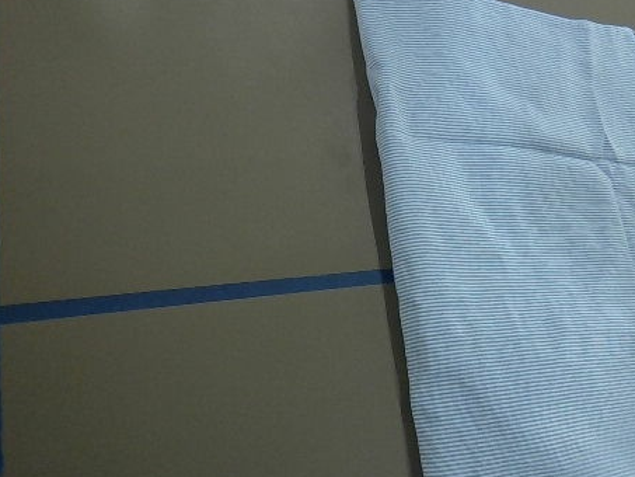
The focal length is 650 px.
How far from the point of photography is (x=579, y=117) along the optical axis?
55.1cm

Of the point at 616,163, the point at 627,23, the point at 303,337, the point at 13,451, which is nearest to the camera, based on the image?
the point at 13,451

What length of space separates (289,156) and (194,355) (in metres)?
0.146

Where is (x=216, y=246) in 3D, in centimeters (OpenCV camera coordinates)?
(-6.2, 0.5, 40.5)

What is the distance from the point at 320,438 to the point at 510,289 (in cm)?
17.8

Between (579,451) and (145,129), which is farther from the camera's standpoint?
(579,451)

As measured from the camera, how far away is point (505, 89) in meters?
0.528

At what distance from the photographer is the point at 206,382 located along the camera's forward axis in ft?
1.244

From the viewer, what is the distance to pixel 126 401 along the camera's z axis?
362 mm

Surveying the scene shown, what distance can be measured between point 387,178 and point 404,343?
11.4cm

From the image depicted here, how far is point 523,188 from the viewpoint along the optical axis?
501 mm

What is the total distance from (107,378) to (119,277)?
5.6 centimetres

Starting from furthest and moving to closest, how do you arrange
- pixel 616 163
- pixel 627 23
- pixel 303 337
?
pixel 627 23
pixel 616 163
pixel 303 337

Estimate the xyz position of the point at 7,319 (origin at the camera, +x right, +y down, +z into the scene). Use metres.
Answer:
(-0.162, 0.042, 0.353)

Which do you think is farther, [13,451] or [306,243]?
[306,243]

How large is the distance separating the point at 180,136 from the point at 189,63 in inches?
2.18

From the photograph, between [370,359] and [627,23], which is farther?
[627,23]

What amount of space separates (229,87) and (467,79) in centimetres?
19.8

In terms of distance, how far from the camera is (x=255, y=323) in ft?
1.309

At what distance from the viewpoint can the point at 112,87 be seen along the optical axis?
1.353 feet

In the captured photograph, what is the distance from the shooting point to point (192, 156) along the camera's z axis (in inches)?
16.42

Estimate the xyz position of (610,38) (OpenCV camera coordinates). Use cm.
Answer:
(28.0, -19.1, 60.3)

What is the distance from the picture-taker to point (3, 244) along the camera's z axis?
36.3 cm
